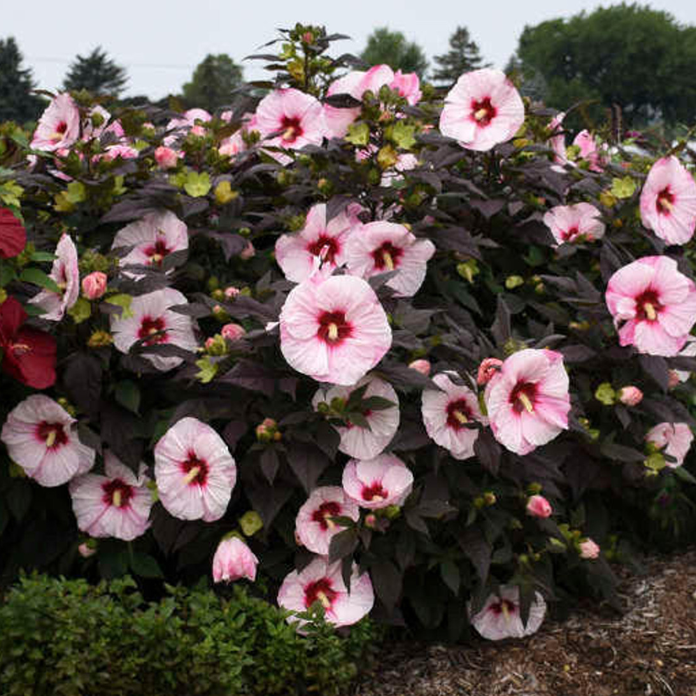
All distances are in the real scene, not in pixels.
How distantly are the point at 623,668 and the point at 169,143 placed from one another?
7.08ft

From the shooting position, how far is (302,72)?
3065 mm

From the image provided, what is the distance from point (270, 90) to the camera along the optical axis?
3127 mm

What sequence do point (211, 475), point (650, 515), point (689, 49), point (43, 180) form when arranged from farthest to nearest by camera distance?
point (689, 49) > point (650, 515) > point (43, 180) > point (211, 475)

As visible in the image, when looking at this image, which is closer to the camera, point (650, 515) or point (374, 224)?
point (374, 224)

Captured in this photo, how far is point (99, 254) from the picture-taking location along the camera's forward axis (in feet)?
8.20

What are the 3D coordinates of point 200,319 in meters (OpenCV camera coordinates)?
(-0.41, -0.08, 2.65)

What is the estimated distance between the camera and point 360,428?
2.26 m

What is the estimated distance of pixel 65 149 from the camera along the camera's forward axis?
9.04 ft

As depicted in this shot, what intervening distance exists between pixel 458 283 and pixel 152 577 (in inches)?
47.2

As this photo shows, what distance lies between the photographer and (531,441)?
2228 millimetres

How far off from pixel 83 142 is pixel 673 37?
62.6m

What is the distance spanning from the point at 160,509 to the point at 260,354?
48cm

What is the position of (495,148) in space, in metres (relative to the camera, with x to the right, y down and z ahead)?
(0.44, -0.60, 2.82)

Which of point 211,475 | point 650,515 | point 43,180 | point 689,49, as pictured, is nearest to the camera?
point 211,475

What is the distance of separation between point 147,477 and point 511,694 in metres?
1.06

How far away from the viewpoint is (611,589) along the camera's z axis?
8.73 ft

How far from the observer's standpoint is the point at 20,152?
2717mm

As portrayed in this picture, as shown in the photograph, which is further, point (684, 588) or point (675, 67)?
point (675, 67)

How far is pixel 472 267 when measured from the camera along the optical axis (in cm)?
268

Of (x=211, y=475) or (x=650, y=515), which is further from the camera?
(x=650, y=515)

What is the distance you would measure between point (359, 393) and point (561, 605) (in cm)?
103

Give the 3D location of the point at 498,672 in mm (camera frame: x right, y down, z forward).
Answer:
(387, 831, 2432)
